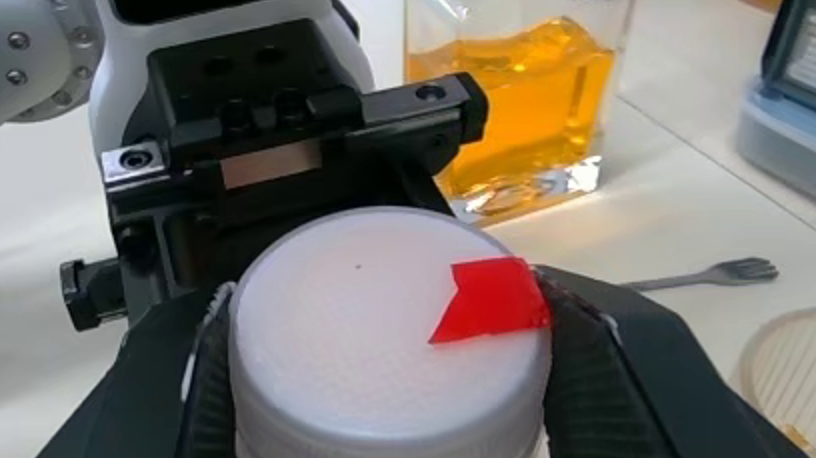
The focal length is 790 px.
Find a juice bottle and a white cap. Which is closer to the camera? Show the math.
Juice bottle: pixel (531, 17), depth ≈ 33.7 cm
White cap: pixel (383, 443), depth ≈ 7.6 cm
Depths: 7.6 < 33.7
Closer to the camera: white cap
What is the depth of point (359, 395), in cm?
8.0
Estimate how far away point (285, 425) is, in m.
0.080
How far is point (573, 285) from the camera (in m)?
0.086
